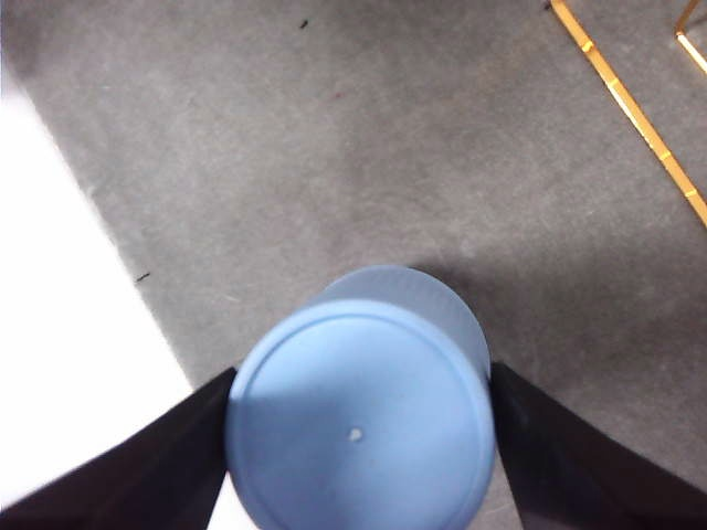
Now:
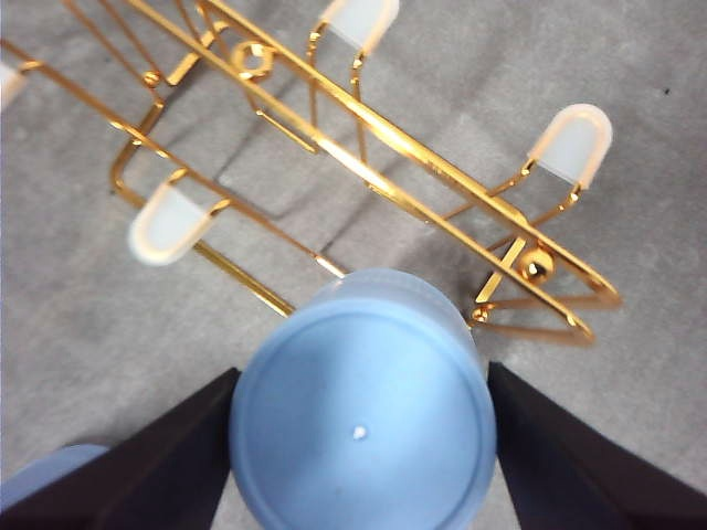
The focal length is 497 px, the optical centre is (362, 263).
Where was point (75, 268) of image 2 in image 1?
[471, 81]
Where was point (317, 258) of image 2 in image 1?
out of view
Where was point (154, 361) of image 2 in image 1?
[521, 219]
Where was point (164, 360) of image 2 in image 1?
[533, 222]
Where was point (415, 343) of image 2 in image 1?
moved
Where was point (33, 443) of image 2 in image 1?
[352, 255]
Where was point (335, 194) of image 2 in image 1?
out of view
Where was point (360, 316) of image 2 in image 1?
moved
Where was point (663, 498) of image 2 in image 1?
on the gripper
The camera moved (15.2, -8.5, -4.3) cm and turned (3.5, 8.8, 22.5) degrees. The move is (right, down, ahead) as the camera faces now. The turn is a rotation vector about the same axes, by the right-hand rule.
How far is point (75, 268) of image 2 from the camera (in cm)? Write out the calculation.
Same point in image 1: (471, 81)
Lens distortion: small
Without the rotation = (471, 81) rotated by (-3.5, -8.8, -22.5) degrees = (324, 104)
Parallax in x = 324 - 75 = 249 px
Pixels from centre = 324 - 362 = -38 px
Depth = (focal length · move right - pixels from centre · move ahead) / parallax = (497 · 15.2 - (-38) · (-4.3)) / 249 = (7554.4 - 163.4) / 249 = 7391 / 249 = 29.7 cm
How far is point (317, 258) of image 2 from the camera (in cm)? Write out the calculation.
Same point in image 1: out of view, so can't triangulate
Depth by eye ≈ 29.6 cm
